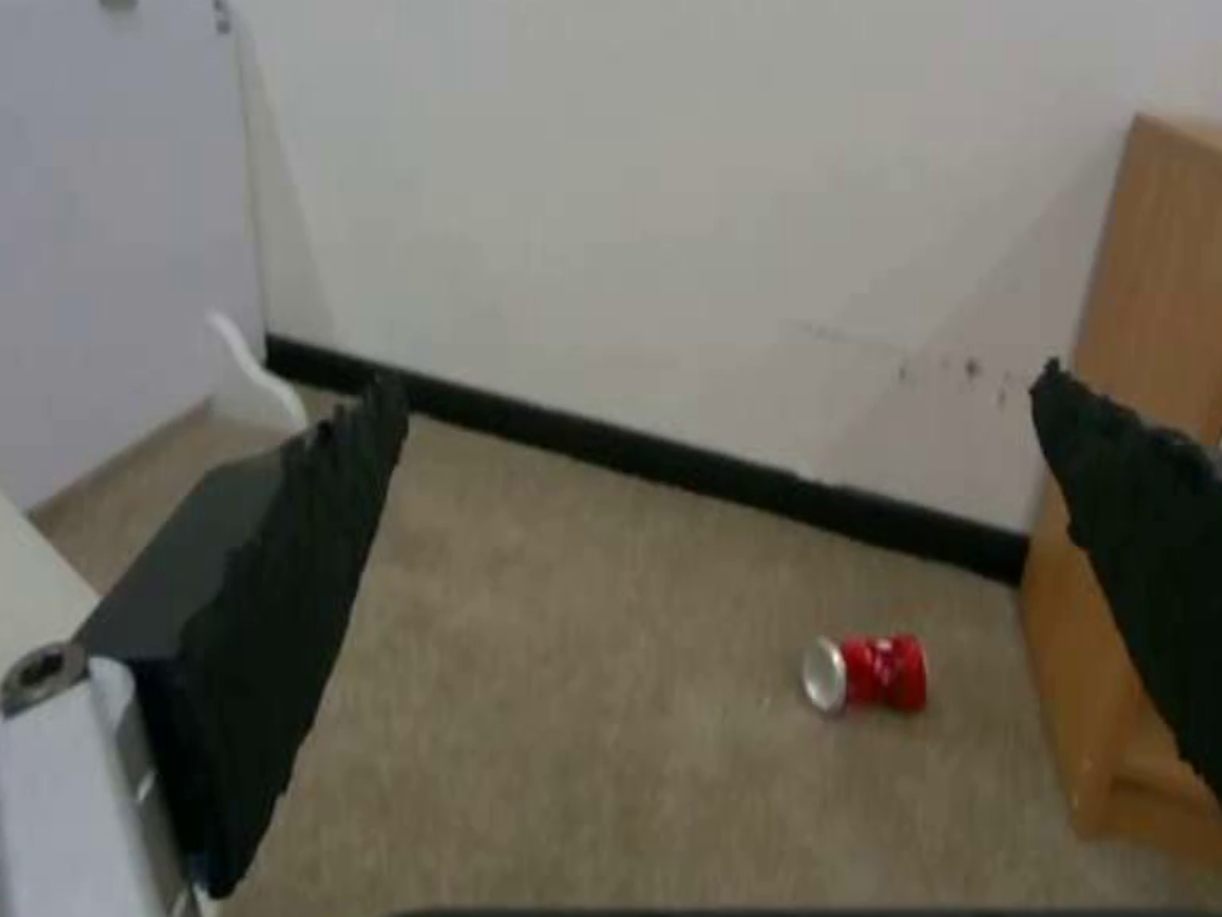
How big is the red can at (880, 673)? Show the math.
Real size ≈ 12.2 cm
Opposite edges: (801, 675), (926, 672)
Apparent size = √((926 − 801)² + (675 − 672)²) = 125 px
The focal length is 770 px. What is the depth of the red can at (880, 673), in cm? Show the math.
Distance = focal length × real size / apparent size = 770 × 12.2 / 125 = 75.2 cm
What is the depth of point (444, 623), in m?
0.790
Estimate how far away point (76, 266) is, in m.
0.835
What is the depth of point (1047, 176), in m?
0.820
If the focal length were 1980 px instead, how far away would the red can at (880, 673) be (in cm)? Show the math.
Distance = focal length × real size / apparent size = 1980 × 12.2 / 125 = 193.2 cm
